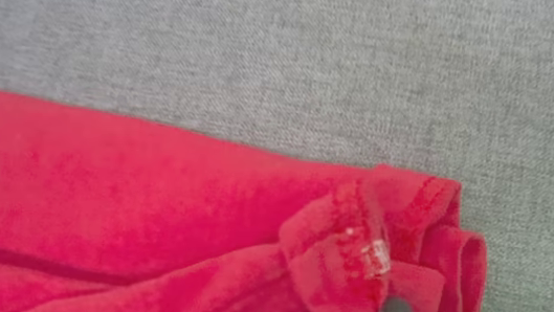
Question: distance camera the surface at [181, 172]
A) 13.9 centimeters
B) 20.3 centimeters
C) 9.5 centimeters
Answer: A

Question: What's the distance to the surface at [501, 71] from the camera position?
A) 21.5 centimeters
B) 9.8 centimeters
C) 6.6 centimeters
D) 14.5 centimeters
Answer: D

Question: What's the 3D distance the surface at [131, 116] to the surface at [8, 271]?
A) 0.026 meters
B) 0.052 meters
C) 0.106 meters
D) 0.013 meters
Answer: B

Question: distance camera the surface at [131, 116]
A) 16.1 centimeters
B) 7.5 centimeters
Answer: A

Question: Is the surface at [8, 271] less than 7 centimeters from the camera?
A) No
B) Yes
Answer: A

